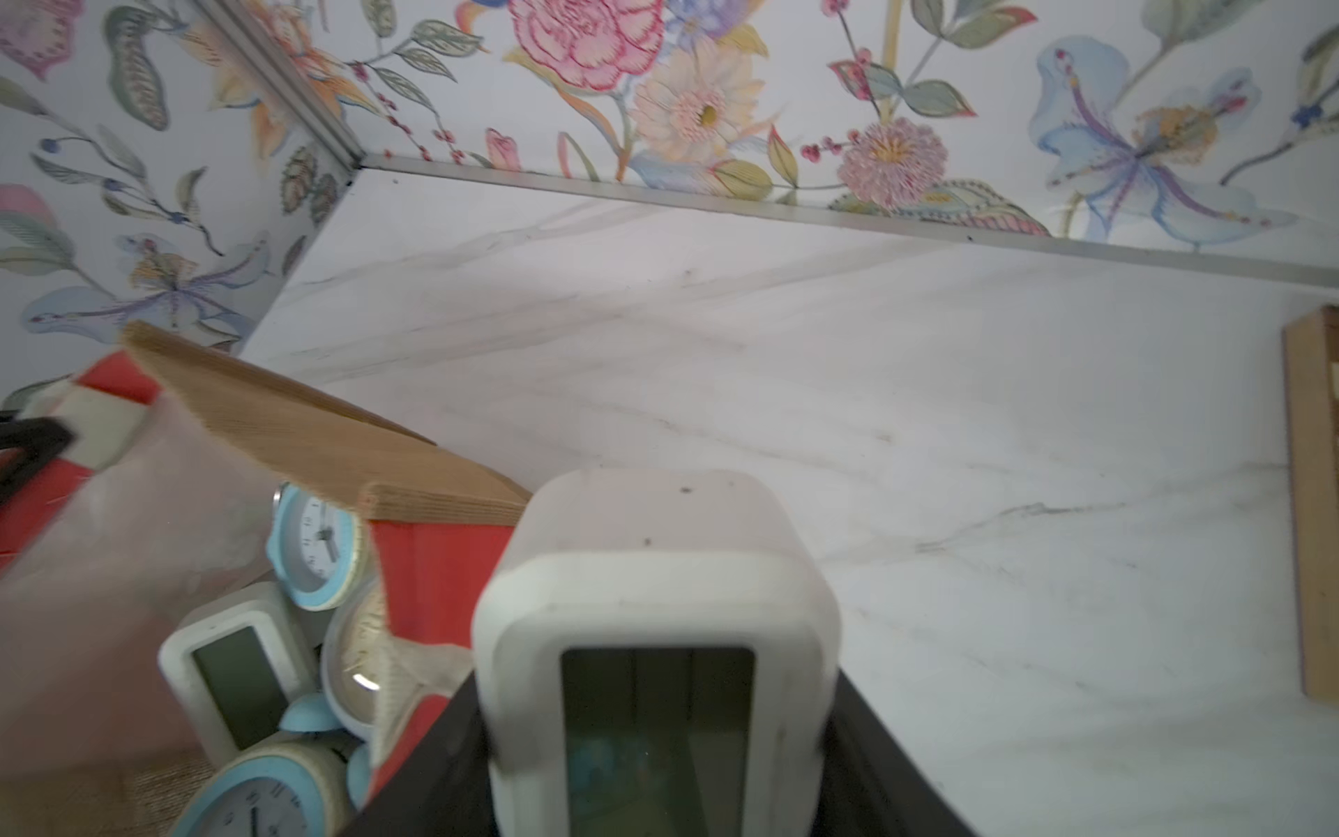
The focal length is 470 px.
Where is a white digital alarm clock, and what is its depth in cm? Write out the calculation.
Pixel: (657, 617)
Endpoints: (474, 653), (837, 653)
Span in the image = 837 - 474 = 363 px
Actual span: about 5.2 cm
Depth = focal length * actual span / span in the image = 470 * 5.2 / 363 = 6.7 cm
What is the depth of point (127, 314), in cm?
53.1
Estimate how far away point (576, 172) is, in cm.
57.5
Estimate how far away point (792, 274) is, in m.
0.447
